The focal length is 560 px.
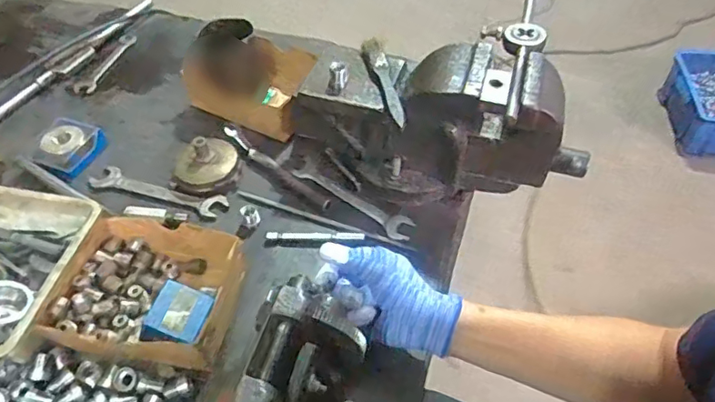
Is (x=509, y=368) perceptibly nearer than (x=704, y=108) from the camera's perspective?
Yes

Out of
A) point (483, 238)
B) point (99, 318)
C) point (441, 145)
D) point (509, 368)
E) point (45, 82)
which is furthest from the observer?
point (483, 238)

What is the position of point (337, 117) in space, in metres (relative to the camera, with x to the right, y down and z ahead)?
(-0.023, -0.093, 0.627)

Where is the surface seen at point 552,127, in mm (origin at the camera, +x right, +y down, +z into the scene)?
(196, -74, 562)

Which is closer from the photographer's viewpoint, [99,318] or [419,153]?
[99,318]

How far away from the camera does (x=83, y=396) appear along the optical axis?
0.491 m

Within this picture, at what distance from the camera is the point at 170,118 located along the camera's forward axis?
76.8 centimetres

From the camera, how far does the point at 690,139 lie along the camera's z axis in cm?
155.0

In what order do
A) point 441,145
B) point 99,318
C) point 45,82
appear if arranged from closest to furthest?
1. point 99,318
2. point 441,145
3. point 45,82

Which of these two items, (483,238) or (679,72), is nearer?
(483,238)

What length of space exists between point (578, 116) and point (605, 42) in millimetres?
748

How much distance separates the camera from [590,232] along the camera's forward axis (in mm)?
1400

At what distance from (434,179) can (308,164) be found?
0.161 metres

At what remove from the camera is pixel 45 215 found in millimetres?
593

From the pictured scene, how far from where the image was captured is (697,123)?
1524mm

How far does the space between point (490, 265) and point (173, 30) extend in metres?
0.860

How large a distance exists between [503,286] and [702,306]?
45.7cm

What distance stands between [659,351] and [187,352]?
1.298 feet

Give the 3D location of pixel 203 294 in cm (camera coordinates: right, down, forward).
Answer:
(-15.3, 9.3, 55.5)

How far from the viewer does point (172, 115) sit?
2.534 ft

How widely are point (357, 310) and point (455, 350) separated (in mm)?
92

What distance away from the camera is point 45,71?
82.0 centimetres

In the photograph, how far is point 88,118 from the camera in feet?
2.499
